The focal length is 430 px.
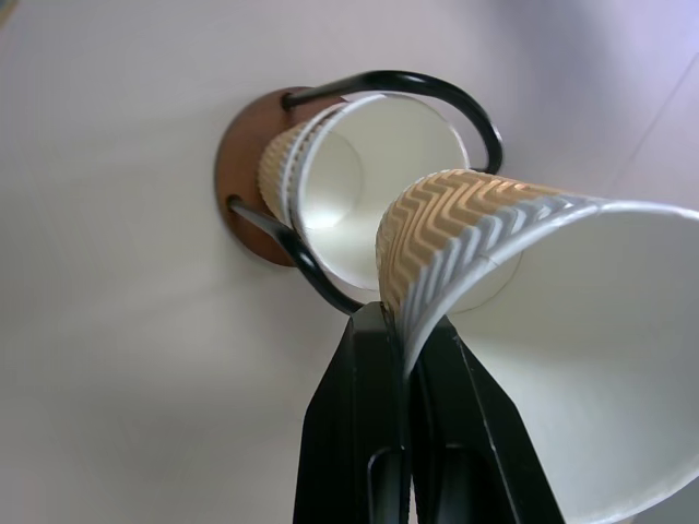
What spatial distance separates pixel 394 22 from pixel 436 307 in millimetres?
272

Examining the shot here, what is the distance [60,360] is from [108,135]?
134 mm

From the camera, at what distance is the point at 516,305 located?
5.04 inches

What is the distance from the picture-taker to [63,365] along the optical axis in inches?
9.92

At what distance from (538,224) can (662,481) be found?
69 millimetres

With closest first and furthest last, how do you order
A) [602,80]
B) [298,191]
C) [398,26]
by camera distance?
1. [298,191]
2. [398,26]
3. [602,80]

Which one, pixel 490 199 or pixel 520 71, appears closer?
pixel 490 199

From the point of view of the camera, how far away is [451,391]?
64mm

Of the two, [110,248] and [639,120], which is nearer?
[110,248]

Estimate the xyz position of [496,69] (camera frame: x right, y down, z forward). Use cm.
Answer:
(11.8, -14.9, 33.0)

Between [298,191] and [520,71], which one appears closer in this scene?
[298,191]

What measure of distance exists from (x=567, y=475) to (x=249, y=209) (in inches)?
7.88

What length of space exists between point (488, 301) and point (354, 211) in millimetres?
165

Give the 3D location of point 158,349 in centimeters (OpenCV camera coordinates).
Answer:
(-11.8, 5.6, 27.4)

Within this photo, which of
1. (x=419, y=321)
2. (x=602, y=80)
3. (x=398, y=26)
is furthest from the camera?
(x=602, y=80)

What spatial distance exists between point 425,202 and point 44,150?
0.718ft

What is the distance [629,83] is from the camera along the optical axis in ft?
1.33

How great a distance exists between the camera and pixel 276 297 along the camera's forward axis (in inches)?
11.69

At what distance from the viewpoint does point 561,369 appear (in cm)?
11.6

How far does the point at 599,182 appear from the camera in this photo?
1.375 ft

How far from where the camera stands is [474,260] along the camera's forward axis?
0.07 meters

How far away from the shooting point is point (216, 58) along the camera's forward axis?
9.73 inches

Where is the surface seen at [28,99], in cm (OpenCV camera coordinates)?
(-16.0, -8.3, 21.6)
